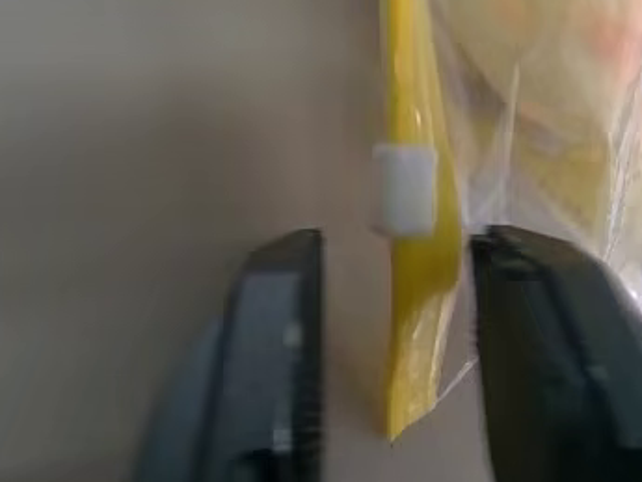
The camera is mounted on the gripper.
Operator: Quick one: the point at (428,214) nearer the lens than the point at (257,93)?
Robot: Yes
Operator: Estimate the camera's range to the point at (484,460). In centimeters, please.
Robot: I'd estimate 10.0 centimetres.
Operator: Tell me the distance from the camera to the point at (600,41). In centimeters, please.
Robot: It's 12.1 centimetres away.
Operator: What's the distance from my viewpoint to the point at (386,434) (centimeters)?
Robot: I'd estimate 9.5 centimetres.
Operator: Estimate the distance from the camera to the point at (84,13). In centimeters, please.
Robot: Depth: 10.2 centimetres.
Operator: how far away is the point at (194,172) from the camera in this shot
In centimeters, please.
Robot: Its depth is about 10.2 centimetres.
